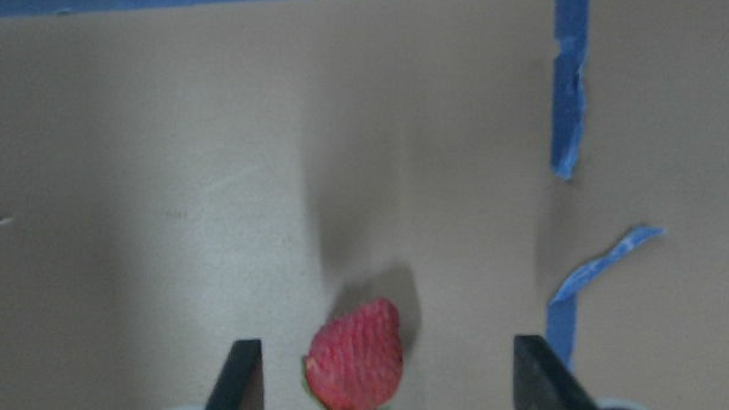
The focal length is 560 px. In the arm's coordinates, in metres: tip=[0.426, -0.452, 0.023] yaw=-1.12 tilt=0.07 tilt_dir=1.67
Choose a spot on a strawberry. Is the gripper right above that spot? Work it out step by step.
Strawberry: pixel (354, 364)
Spot straight below the gripper: (386, 362)
Offset right in the picture ≈ -0.009 m
Offset up in the picture ≈ 0.000 m
Picture right, in the arm's axes = (cos(yaw), sin(yaw)) = (cos(-1.12), sin(-1.12)) = (0.436, -0.900)
Picture up, in the arm's axes = (-sin(yaw), cos(yaw)) = (0.900, 0.436)
Move = offset right × picture right + offset up × picture up = -0.009 × (0.436, -0.900) + 0.000 × (0.900, 0.436) = (-0.004, 0.008) m
New position = tip + move = (0.426, -0.452) + (-0.004, 0.008) = (0.422, -0.444) m
Length of the move = √((-0.004)² + 0.008²) = 0.009 m
Lined up (within 0.02 m)? 0.009 < 0.02, so yes
